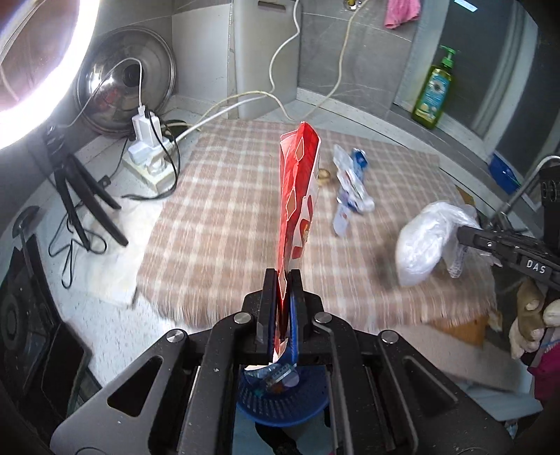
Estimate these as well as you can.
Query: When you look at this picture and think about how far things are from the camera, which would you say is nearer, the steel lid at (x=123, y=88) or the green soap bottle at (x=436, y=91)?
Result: The steel lid, it seems.
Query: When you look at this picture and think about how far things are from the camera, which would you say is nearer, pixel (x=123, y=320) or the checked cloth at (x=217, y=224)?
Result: Pixel (x=123, y=320), it seems.
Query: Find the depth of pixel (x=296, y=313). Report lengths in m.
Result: 0.08 m, roughly.
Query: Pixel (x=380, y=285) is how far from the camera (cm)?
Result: Estimated at 26 cm.
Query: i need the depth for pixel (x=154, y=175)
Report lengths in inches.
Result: The camera is 13 in from pixel (x=154, y=175).
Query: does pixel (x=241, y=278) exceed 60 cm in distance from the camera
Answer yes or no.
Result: No
